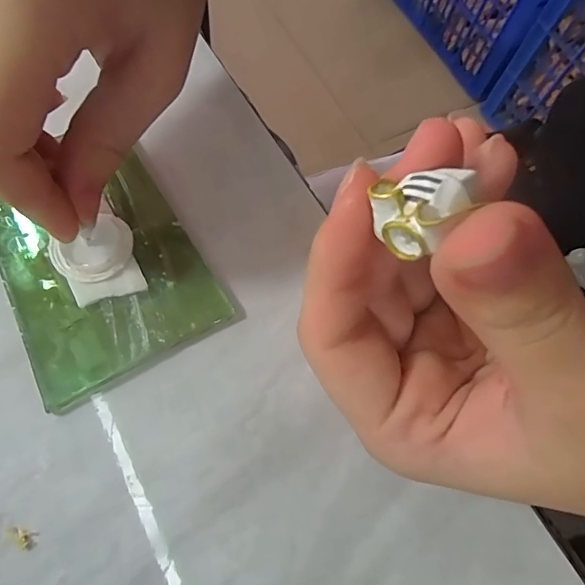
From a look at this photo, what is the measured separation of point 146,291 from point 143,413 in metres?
0.04

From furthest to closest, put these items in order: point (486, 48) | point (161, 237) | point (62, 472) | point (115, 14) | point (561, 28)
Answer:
1. point (486, 48)
2. point (561, 28)
3. point (161, 237)
4. point (62, 472)
5. point (115, 14)

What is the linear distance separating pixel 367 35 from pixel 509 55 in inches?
13.91

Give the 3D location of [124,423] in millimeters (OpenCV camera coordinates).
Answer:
(-55, 43, 141)

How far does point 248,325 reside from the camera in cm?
15.9

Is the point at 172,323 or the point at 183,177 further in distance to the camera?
the point at 183,177

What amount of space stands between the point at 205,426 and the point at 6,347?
74 millimetres

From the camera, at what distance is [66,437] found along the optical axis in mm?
137

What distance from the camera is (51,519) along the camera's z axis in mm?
126

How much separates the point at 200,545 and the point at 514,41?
130.0 centimetres

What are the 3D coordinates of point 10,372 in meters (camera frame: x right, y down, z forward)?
(-0.096, 0.027, 0.142)

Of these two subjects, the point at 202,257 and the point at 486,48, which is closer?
the point at 202,257

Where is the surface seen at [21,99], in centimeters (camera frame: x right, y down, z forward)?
(-6.2, -4.4, 9.8)

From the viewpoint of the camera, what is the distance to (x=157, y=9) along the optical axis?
12.1 cm

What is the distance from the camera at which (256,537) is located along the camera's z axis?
133 mm

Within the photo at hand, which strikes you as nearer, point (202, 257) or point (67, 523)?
point (67, 523)

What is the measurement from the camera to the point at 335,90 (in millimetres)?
1297

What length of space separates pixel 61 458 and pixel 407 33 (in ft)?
4.65

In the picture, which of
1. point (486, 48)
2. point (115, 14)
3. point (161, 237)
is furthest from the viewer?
point (486, 48)

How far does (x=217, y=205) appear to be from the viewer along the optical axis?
175 millimetres

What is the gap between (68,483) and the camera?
0.429 ft

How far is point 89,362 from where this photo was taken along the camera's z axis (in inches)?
5.62

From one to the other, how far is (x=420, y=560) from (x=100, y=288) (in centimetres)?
13.3
